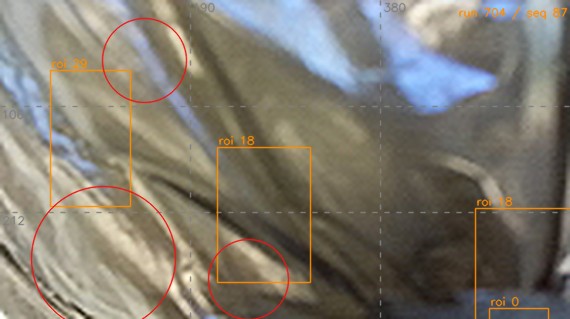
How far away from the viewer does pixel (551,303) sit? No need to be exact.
~76mm
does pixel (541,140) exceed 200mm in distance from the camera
No
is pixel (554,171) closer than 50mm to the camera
No
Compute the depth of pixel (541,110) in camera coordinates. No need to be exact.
~91mm
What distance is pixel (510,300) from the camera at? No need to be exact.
~82mm
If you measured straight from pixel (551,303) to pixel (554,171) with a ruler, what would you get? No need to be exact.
~42mm
